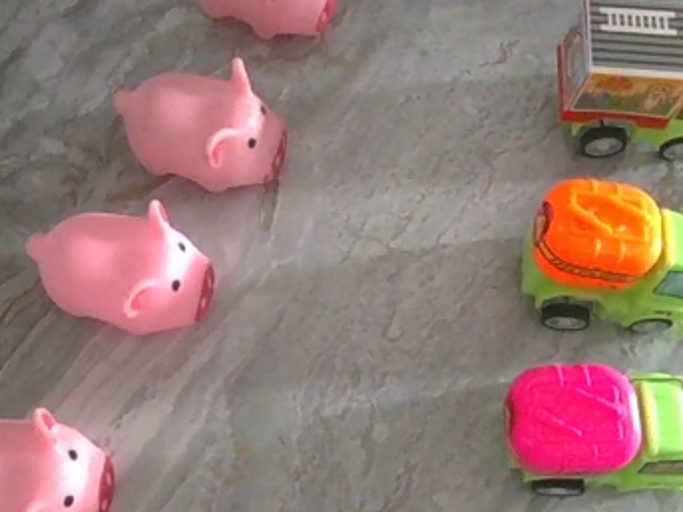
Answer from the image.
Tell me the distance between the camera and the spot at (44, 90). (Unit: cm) Approx. 25.1 centimeters.
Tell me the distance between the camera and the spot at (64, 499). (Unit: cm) Approx. 18.1 centimeters.
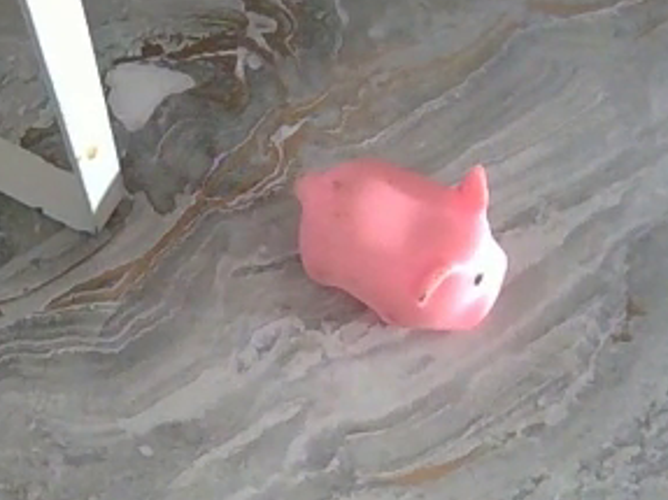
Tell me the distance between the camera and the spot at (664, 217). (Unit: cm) Approx. 23.1 centimeters.
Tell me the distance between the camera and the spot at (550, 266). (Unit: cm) Approx. 22.1 centimeters.
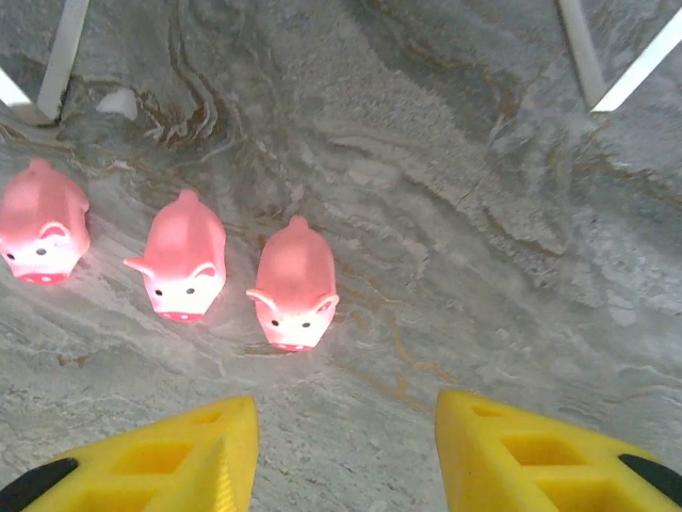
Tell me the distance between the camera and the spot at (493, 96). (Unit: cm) Approx. 21.8 centimeters.
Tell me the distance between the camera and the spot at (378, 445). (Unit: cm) Approx. 15.8 centimeters.
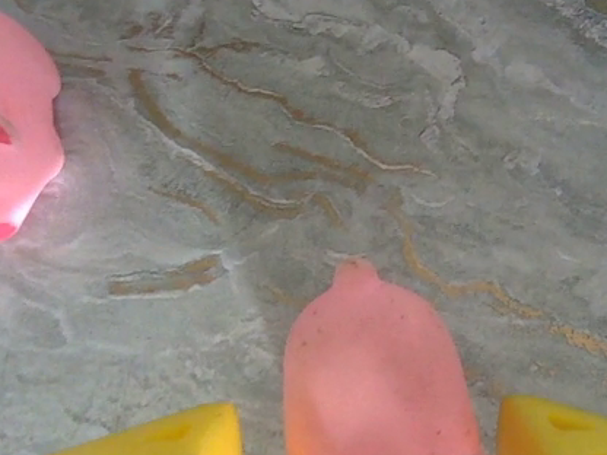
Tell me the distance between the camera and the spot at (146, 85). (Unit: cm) Approx. 13.4 centimeters.
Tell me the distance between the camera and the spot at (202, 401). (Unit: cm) Approx. 11.3 centimeters.
